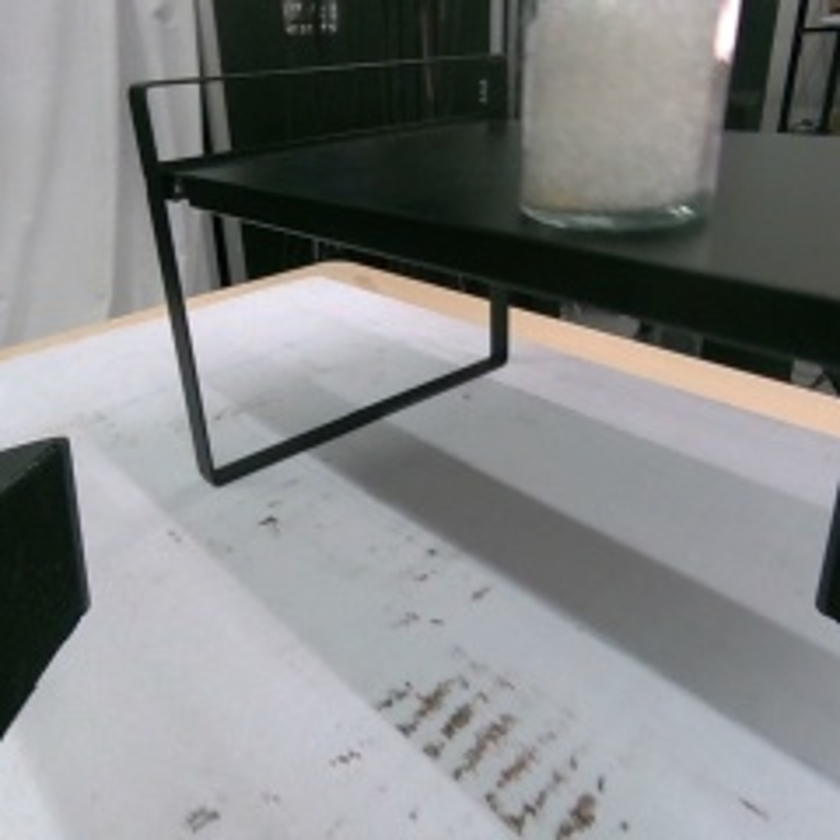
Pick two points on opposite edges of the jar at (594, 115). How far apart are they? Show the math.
Real size ≈ 4.5 cm
Edge pixels: (523, 115), (722, 115)
Apparent size = 722 − 523 = 199 px
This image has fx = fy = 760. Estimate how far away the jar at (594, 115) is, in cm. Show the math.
Depth = focal length × real size ÷ apparent size = 760 × 4.5 ÷ 199 = 17.2 cm
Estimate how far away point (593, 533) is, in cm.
32.1
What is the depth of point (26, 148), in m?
1.62
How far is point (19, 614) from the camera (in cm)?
7.9
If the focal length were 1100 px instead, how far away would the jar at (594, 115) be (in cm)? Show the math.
Depth = focal length × real size ÷ apparent size = 1100 × 4.5 ÷ 199 = 24.9 cm
